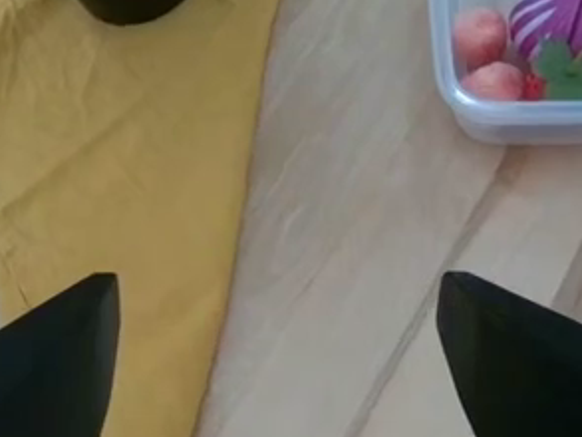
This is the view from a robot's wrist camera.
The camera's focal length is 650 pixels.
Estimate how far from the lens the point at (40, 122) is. 36.4 cm
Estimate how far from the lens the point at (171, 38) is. 37.8 cm
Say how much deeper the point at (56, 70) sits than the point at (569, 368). 30.4 cm
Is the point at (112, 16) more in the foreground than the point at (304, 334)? No
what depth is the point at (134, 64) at 37.4 cm
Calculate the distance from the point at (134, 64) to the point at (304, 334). 19.2 cm
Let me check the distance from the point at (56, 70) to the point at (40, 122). 3.8 cm
